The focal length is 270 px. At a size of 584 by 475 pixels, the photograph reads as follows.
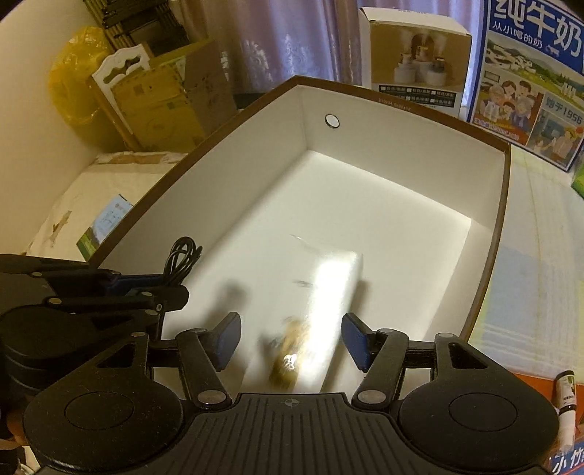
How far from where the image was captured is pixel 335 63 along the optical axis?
1.101 meters

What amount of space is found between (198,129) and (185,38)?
3.205 ft

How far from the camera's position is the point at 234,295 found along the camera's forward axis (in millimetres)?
272

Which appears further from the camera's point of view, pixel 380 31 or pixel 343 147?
pixel 343 147

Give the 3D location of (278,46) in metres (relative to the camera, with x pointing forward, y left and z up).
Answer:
(1.143, 0.077, 1.090)

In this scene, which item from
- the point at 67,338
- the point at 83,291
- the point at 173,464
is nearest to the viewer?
the point at 173,464

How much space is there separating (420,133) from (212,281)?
0.875ft

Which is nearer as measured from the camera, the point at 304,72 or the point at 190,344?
the point at 190,344

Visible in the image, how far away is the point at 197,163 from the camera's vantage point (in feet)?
0.753

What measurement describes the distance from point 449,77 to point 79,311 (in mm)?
422

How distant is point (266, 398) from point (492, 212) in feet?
0.700

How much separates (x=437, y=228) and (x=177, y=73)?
88.4cm

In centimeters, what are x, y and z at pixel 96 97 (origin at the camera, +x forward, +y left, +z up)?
(79.8, 84.2, 66.3)

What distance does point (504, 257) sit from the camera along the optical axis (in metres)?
0.241

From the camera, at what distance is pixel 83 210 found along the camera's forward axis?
90.0cm

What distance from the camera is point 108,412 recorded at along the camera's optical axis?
0.043 m

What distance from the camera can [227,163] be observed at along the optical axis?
261 millimetres

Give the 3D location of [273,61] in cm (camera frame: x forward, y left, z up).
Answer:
(123.5, 11.0, 105.4)

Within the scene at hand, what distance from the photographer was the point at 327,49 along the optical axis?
3.562 ft

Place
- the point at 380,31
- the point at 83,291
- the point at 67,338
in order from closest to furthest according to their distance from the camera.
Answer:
the point at 67,338
the point at 83,291
the point at 380,31

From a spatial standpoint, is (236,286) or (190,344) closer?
(190,344)

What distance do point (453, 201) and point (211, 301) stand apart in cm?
29.0

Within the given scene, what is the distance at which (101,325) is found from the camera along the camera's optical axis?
9.6 centimetres
